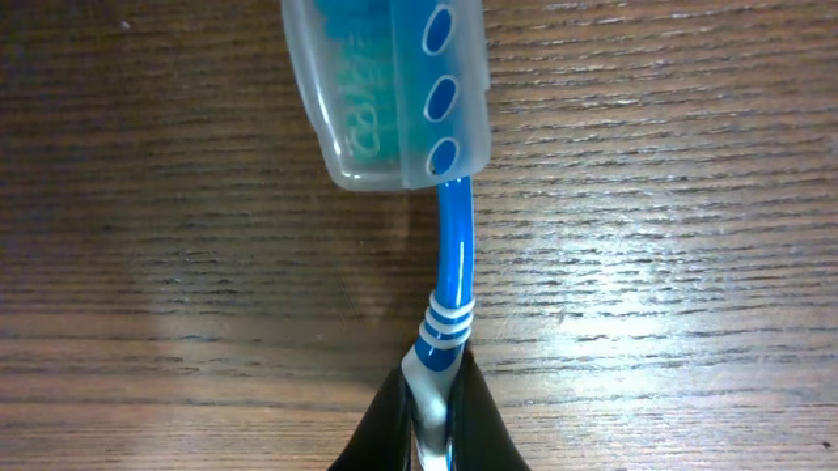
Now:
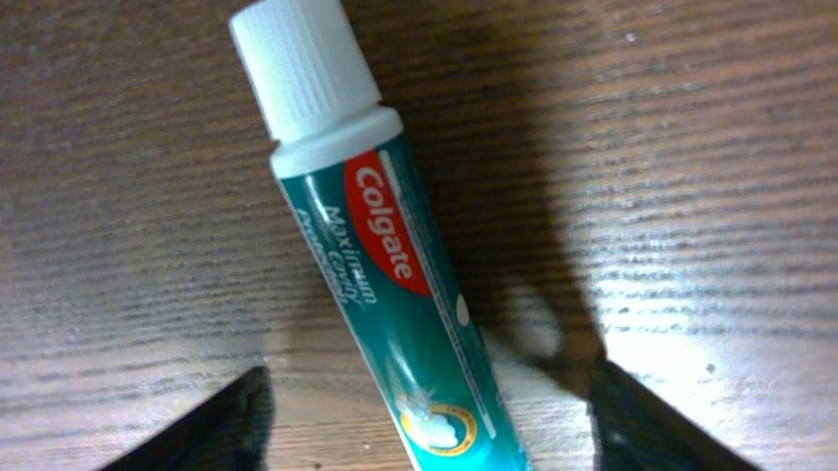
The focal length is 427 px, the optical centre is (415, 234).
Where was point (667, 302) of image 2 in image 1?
out of view
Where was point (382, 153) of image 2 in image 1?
out of view
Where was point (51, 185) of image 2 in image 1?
[784, 103]
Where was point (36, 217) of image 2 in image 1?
[726, 143]
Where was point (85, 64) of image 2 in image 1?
out of view
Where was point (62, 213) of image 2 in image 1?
[766, 142]
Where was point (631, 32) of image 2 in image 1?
out of view
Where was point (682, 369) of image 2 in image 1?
out of view
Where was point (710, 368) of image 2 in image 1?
out of view
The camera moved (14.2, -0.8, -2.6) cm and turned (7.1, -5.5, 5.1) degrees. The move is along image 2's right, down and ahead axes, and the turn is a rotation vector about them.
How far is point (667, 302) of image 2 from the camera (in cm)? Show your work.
Match in image 1: out of view, so can't triangulate
Depth ≈ 8.9 cm
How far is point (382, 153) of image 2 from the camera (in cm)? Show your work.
Match in image 1: out of view, so can't triangulate
Depth ≈ 6.1 cm
